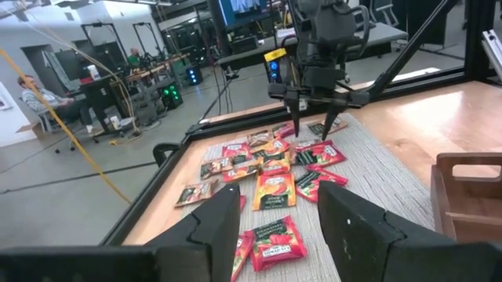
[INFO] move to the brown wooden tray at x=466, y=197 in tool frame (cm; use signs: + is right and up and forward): 23, -10, 15
